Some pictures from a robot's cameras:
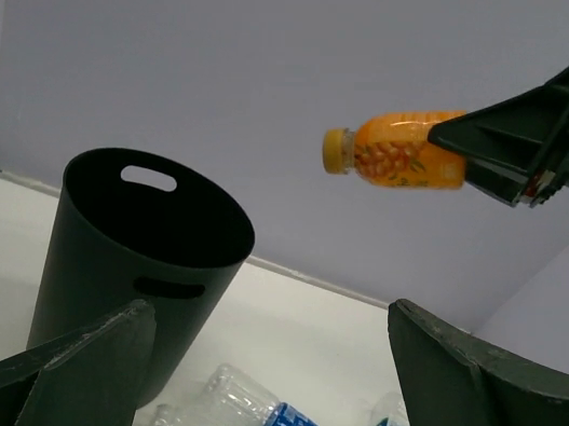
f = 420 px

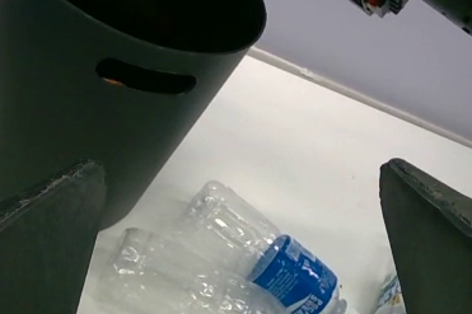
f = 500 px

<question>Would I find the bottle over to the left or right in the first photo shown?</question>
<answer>right</answer>
